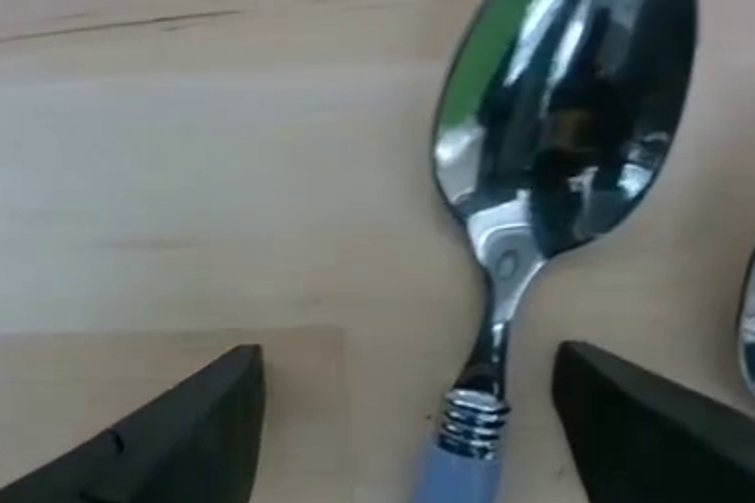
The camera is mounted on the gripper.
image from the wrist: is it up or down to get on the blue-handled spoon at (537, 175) up
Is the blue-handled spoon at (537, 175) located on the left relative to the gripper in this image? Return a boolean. false
